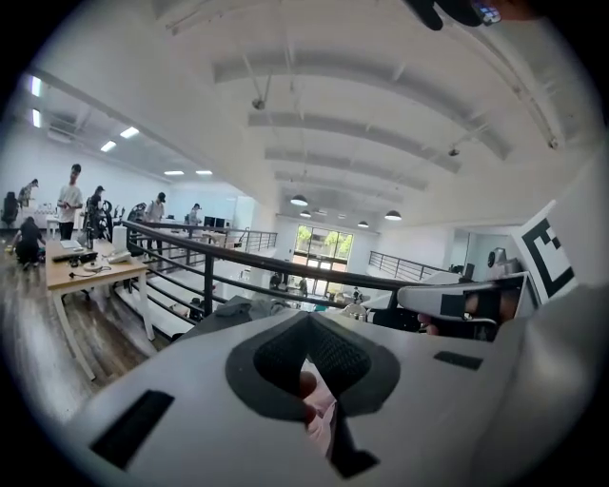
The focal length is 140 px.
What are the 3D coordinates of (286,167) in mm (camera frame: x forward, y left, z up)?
(4884, 699, 2677)

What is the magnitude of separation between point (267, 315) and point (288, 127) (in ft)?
12.81

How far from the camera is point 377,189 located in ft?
16.61

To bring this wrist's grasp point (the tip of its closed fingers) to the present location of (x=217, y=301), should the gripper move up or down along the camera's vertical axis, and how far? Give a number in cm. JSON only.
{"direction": "down", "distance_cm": 41.8}

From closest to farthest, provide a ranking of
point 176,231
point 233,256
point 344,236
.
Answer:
point 233,256, point 176,231, point 344,236

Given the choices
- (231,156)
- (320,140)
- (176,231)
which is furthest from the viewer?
(320,140)

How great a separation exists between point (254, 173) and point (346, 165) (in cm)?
288.5

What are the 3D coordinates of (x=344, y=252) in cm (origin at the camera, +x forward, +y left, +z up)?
(721.5, -199.7, -59.1)

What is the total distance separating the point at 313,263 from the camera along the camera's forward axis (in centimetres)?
733.7

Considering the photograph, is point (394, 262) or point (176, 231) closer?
point (176, 231)

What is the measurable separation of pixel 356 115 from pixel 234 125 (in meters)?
2.60

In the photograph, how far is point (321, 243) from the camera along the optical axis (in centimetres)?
729.4

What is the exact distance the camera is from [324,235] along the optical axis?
7251mm

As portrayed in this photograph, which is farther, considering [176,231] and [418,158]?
[418,158]

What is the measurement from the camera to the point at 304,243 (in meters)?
7.35

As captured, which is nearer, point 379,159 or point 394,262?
point 379,159

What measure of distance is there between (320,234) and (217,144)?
5.82 m

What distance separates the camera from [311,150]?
3.93 m

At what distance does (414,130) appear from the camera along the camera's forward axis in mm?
2129

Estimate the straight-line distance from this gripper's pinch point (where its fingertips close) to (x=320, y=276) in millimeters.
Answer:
835

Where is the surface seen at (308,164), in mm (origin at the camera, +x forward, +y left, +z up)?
(4296, -87, 2484)

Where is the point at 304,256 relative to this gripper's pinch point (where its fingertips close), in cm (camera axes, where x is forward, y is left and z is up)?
(726.1, 11.3, -73.9)

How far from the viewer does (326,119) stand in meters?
2.59

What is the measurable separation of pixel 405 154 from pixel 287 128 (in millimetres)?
3053

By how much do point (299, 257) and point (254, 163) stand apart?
4.90m

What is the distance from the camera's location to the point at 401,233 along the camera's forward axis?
5587 mm

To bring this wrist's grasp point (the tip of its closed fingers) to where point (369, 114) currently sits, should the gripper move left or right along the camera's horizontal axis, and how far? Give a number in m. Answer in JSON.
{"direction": "right", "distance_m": 1.251}
